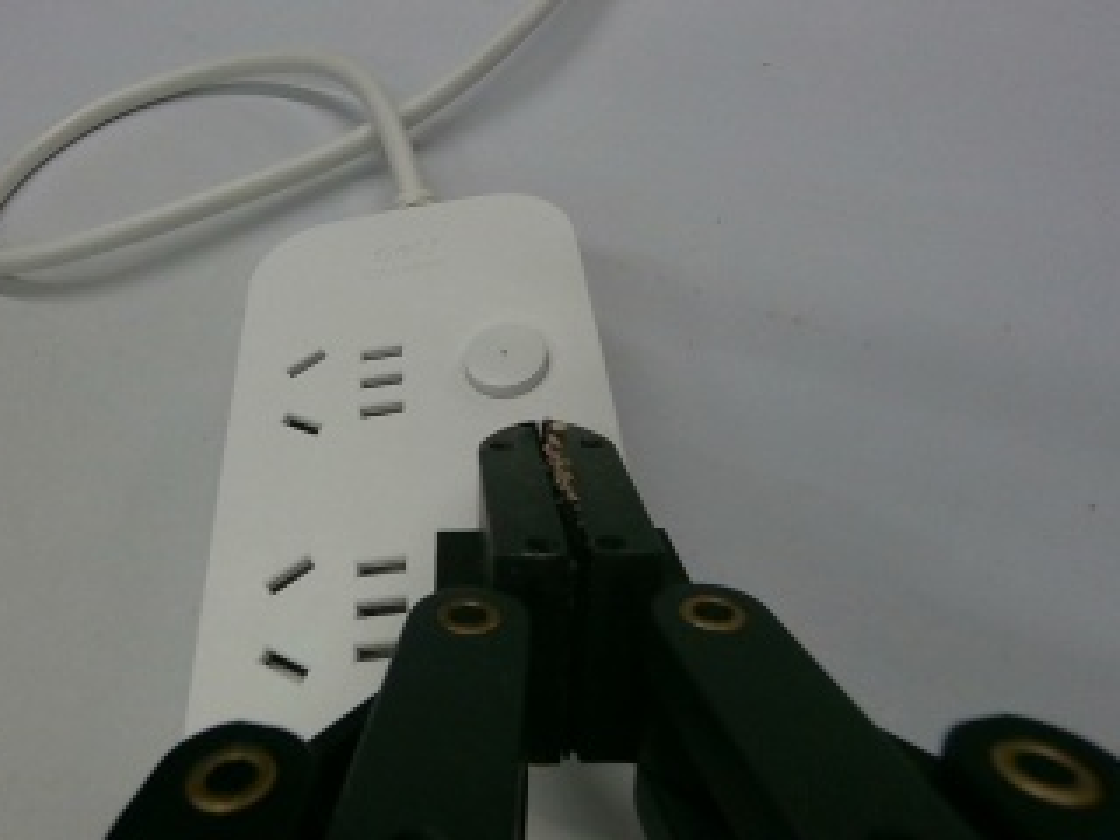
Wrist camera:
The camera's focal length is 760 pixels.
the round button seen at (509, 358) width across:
14 mm
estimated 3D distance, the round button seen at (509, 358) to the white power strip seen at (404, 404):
20 mm
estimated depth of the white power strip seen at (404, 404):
131 mm
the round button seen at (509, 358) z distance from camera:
130 mm
